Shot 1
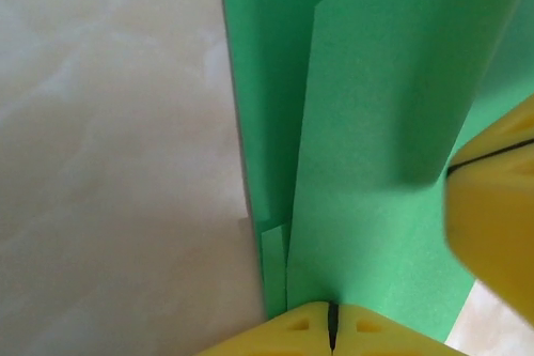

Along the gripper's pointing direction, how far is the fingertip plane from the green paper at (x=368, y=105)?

0.8 cm.

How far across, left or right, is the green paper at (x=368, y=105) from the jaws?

Right 0.7 cm.

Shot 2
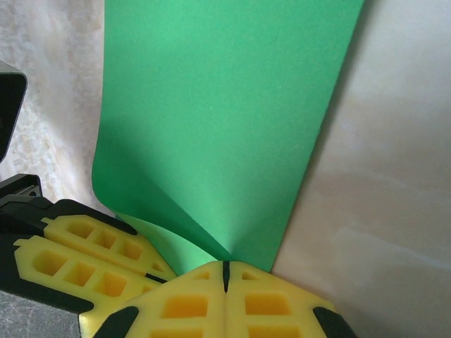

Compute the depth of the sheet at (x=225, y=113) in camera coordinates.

7.9 cm.

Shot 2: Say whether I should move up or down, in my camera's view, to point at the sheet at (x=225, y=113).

Up.

